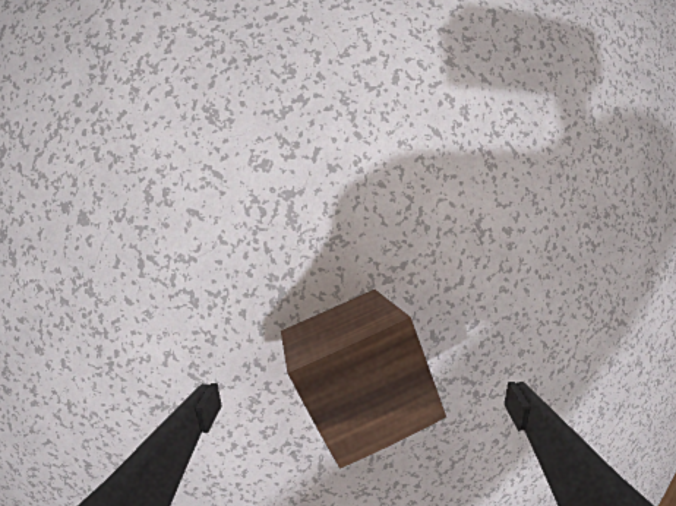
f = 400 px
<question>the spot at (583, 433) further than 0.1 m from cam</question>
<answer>Yes</answer>
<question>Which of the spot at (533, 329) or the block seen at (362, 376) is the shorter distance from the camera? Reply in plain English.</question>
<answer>The block seen at (362, 376) is closer to the camera.</answer>
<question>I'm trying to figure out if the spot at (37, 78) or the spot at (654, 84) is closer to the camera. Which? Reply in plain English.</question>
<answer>Going with the spot at (37, 78).</answer>
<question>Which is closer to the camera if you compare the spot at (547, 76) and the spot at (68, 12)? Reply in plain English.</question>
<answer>the spot at (68, 12)</answer>
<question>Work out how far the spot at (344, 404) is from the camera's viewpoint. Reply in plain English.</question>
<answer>About 0.112 m from the camera.</answer>
